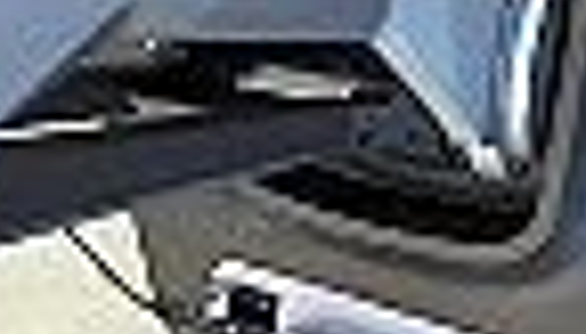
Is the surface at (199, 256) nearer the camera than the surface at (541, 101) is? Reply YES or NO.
NO
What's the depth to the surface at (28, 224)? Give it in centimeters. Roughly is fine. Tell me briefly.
Somewhere near 18 cm.
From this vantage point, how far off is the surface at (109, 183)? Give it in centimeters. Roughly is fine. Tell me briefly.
I'd say 19 cm.
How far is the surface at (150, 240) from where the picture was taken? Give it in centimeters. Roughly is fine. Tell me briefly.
About 54 cm.
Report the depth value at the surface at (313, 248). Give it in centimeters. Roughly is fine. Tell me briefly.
The depth is 47 cm.
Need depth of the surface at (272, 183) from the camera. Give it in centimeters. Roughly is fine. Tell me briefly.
46 cm.
